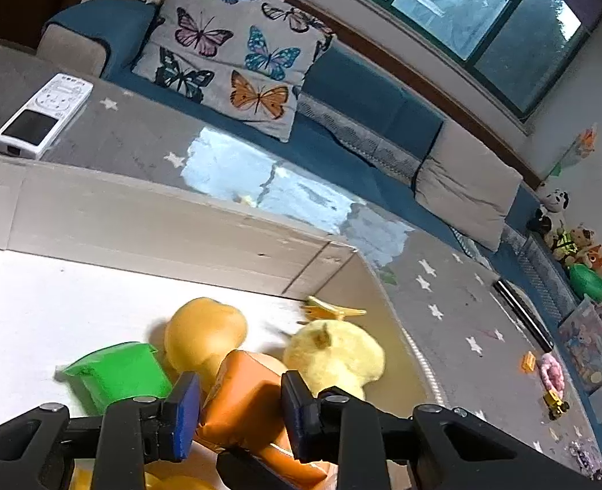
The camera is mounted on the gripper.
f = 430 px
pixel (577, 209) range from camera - 221.8 centimetres
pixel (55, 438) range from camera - 7.0 centimetres
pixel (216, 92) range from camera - 140.5 centimetres
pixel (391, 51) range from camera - 229.9 centimetres
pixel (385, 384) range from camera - 27.9 centimetres
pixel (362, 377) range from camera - 26.2 centimetres
